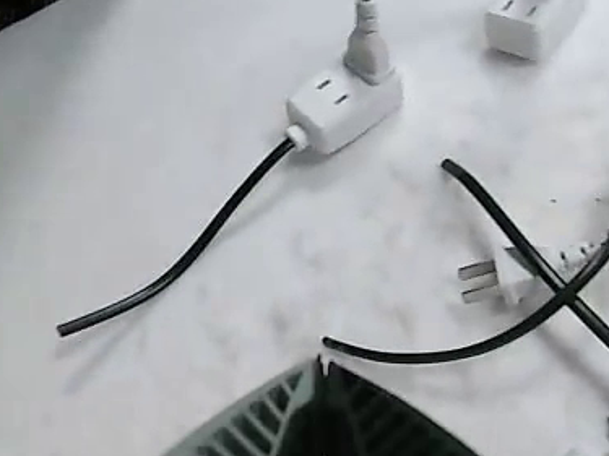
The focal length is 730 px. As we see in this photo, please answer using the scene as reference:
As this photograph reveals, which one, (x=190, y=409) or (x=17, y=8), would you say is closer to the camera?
(x=190, y=409)

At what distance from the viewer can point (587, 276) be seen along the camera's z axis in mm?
241

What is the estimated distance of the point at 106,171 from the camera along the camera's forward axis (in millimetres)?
376

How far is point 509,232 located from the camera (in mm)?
265

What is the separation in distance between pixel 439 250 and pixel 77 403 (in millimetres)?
160

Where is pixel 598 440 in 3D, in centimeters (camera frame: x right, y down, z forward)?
(9.5, 6.9, 22.9)

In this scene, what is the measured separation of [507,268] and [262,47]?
0.631 feet

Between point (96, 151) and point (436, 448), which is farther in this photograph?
point (96, 151)

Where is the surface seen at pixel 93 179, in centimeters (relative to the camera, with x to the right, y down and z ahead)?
(-10.4, -2.4, 37.6)

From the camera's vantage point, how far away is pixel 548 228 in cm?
27.6

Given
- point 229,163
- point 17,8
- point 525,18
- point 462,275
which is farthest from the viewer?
point 17,8

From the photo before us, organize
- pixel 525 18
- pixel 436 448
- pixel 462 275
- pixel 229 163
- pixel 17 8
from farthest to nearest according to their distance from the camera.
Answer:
pixel 17 8, pixel 229 163, pixel 525 18, pixel 462 275, pixel 436 448

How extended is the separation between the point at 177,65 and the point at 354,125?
12.7 cm

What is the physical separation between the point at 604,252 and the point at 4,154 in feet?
1.027

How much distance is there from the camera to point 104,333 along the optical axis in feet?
1.058

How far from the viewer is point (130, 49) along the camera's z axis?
422 millimetres

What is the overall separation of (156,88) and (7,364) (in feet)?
0.515

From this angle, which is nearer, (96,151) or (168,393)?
(168,393)

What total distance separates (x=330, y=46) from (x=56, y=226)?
16.1 cm

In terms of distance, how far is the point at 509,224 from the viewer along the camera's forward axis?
0.876 feet

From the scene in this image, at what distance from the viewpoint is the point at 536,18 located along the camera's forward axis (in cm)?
30.6

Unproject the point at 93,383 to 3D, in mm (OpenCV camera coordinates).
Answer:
(-86, 64, 310)

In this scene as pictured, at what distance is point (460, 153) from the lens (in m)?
0.309
